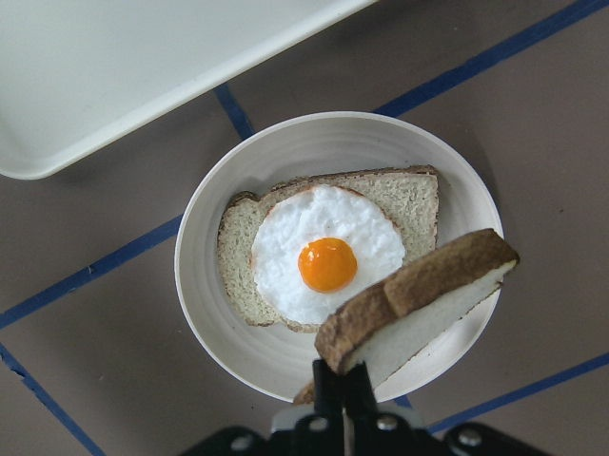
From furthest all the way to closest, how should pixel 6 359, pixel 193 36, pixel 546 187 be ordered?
pixel 6 359
pixel 546 187
pixel 193 36

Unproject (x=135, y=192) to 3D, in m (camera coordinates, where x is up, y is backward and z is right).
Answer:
(0.022, -0.276, -0.107)

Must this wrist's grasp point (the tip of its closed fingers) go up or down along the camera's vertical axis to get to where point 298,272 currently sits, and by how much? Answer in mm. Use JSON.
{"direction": "up", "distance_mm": 31}

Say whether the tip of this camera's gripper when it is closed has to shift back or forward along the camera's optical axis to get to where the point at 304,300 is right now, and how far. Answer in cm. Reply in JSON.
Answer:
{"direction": "forward", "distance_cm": 11.4}

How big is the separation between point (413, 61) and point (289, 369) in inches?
8.39

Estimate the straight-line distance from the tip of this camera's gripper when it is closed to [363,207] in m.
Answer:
0.118

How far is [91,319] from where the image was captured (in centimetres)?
31.0

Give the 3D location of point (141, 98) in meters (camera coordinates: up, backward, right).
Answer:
(0.074, -0.252, -0.094)

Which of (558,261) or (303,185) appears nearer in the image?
(303,185)

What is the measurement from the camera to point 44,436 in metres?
0.350

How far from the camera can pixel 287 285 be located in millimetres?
271

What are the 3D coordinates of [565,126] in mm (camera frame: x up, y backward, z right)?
(60, -262, 154)

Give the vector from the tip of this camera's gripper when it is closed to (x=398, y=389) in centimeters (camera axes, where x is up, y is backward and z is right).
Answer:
(-5.3, -14.2, 5.1)

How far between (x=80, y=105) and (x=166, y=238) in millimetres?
93

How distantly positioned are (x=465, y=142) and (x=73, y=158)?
23.1 cm

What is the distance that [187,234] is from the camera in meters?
0.258

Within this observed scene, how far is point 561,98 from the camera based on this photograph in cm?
25.6

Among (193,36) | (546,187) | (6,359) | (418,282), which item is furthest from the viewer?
(6,359)

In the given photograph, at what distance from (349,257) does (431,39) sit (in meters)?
0.130

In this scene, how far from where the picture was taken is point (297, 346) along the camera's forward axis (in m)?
0.309

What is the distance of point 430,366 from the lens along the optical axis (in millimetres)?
298

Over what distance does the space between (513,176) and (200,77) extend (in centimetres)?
19.5

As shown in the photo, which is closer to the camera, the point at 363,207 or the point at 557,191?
the point at 363,207

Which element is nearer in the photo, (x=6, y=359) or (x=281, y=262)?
(x=281, y=262)

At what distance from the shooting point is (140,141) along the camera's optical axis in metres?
0.265

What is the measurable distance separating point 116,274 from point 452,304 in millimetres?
225

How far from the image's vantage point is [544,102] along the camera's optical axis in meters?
0.256
